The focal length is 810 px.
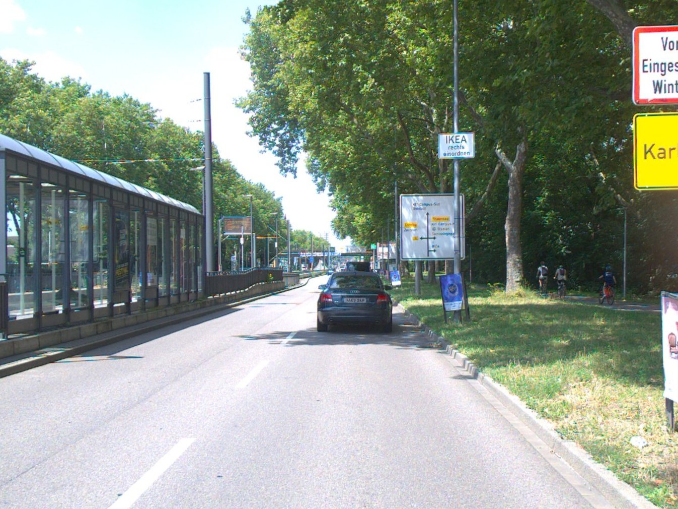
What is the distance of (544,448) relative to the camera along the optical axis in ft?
23.8

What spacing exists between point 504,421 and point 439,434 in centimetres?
104

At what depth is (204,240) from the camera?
96.4ft

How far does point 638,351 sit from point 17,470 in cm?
1029

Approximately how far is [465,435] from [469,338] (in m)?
8.68

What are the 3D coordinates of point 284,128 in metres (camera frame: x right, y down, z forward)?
(-3.27, -7.20, 48.99)

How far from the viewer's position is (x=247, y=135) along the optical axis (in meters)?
49.9

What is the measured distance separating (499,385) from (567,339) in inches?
205

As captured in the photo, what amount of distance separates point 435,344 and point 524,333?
6.49 ft

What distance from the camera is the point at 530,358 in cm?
1279

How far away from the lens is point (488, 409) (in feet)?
30.4

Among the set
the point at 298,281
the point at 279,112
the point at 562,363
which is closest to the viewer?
the point at 562,363

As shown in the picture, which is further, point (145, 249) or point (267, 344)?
point (145, 249)

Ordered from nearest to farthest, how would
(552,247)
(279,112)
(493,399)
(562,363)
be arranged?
(493,399) < (562,363) < (279,112) < (552,247)

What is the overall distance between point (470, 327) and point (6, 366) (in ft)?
34.2

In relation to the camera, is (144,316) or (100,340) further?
(144,316)

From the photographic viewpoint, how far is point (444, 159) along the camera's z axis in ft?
66.8

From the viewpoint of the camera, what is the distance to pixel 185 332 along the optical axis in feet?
66.2

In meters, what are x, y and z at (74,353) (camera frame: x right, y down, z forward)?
(-4.52, 1.61, 14.08)

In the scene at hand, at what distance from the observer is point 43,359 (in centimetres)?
1313

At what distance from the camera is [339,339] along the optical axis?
18.7 m

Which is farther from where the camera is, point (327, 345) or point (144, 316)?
point (144, 316)

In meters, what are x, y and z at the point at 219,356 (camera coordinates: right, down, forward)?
(-2.16, 1.76, 14.81)
